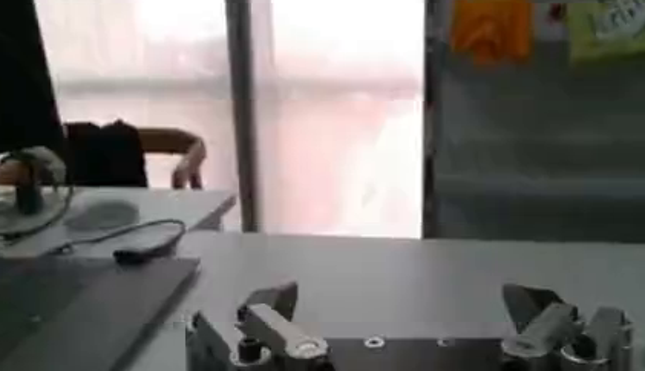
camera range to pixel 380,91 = 1.730 m
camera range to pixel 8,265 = 0.641 m
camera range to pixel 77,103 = 2.062 m
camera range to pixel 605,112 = 1.408 m
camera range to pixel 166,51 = 1.922 m
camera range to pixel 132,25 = 1.925 m
